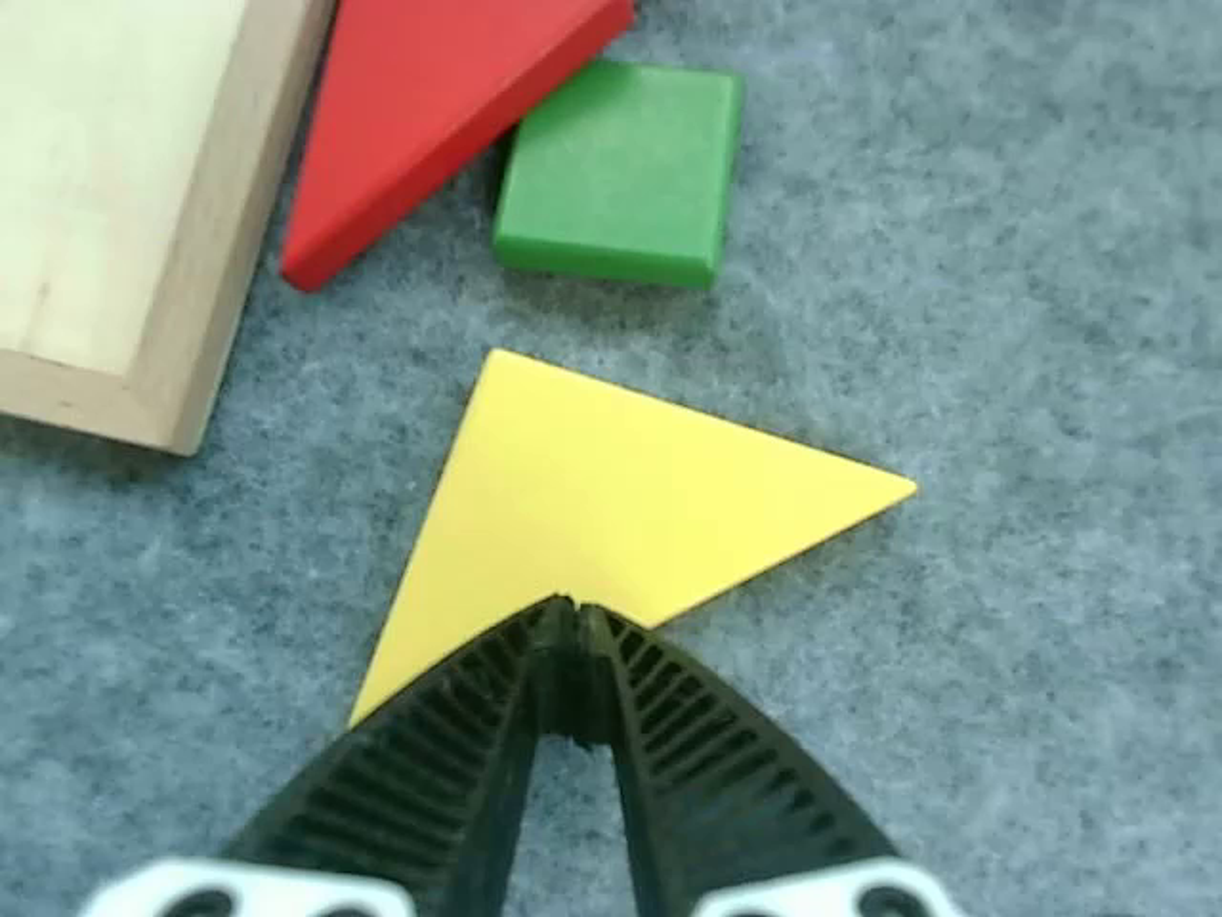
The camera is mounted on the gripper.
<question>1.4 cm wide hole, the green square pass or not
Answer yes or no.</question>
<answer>No</answer>
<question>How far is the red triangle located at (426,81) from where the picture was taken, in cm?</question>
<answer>12.9</answer>
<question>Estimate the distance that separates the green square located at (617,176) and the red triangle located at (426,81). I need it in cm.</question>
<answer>3.2</answer>
